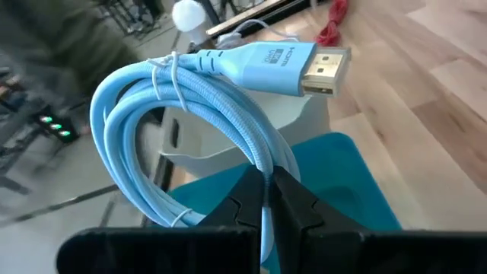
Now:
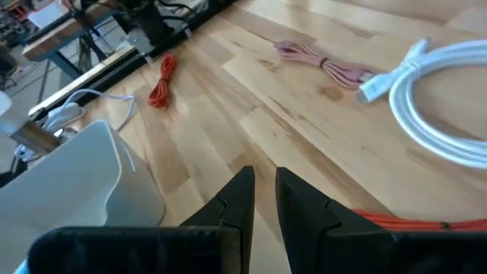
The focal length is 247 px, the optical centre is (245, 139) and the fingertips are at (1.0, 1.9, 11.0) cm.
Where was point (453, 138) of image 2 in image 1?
out of view
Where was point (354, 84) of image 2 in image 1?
out of view
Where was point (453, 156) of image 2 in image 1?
out of view
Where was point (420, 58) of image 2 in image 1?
out of view
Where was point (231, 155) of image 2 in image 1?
[416, 100]
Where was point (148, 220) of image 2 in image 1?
[317, 135]
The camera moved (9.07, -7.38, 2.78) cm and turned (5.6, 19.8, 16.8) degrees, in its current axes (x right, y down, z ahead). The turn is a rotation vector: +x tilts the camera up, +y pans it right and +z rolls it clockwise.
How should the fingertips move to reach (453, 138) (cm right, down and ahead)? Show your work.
Same point in image 1: out of view, so can't triangulate
Estimated depth ≈ 20.3 cm
Right of the camera ≈ 17.4 cm
Down from the camera ≈ -0.1 cm
Offset = (right, down, depth) - fingertips = (17.4, -0.1, 20.3) - (1.0, 1.9, 11.0) = (16.4, -2.0, 9.3) cm
Between the fingers? no
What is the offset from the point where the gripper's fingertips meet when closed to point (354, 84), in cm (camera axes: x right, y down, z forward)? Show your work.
Same point in image 1: out of view, so can't triangulate
Estimated depth ≈ 28.6 cm
Right of the camera = (x - centre x) * depth / focal length = (354 - 245) * 28.6 / 247 = 12.6 cm
Down from the camera = (y - centre y) * depth / focal length = (84 - 139) * 28.6 / 247 = -6.4 cm
Offset = (right, down, depth) - fingertips = (12.6, -6.4, 28.6) - (1.0, 1.9, 11.0) = (11.6, -8.3, 17.6) cm
Between the fingers? no
